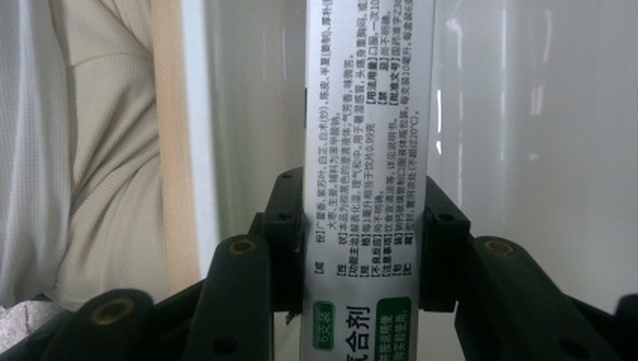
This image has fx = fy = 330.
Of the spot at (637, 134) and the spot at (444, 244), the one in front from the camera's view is the spot at (444, 244).
